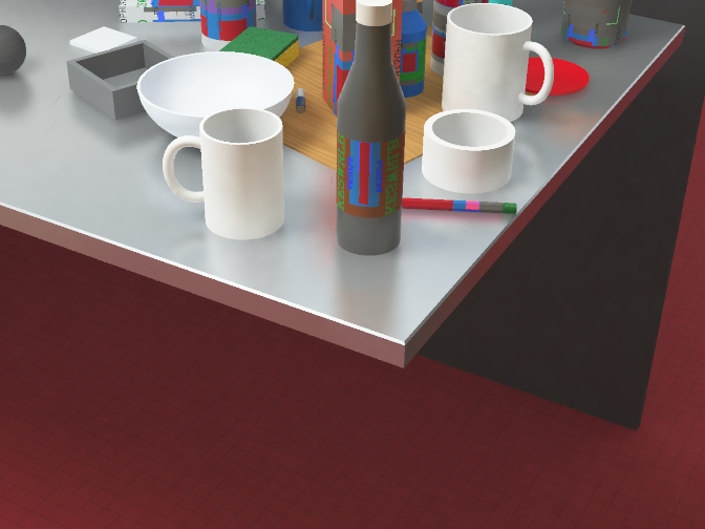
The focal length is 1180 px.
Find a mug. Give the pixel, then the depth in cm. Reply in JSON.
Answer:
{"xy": [491, 60], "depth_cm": 124.3}

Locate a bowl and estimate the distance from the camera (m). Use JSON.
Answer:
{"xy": [211, 88], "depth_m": 1.308}

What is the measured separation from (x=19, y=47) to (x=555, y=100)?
61.9cm

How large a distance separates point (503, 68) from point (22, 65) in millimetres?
574

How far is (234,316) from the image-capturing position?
2.376 m

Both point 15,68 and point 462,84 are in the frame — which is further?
point 15,68

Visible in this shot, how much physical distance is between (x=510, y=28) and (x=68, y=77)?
1.644 feet

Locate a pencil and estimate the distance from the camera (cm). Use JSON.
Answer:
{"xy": [458, 206], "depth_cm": 113.0}

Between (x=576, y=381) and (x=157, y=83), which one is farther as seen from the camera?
(x=576, y=381)

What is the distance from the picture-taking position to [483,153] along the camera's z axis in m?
1.142

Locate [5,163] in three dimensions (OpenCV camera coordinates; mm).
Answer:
(-353, -103, 1203)

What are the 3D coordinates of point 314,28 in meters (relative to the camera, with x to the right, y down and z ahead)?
(-0.049, -0.301, 1.504)

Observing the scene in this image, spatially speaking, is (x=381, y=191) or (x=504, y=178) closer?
(x=381, y=191)

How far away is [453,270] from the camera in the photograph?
105.0cm

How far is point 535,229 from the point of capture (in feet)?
6.567

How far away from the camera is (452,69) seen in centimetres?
127.2

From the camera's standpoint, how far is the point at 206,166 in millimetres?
1064

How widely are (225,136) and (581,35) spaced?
0.570 meters

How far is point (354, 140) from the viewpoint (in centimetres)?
100.8

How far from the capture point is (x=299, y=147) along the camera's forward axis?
48.66 inches
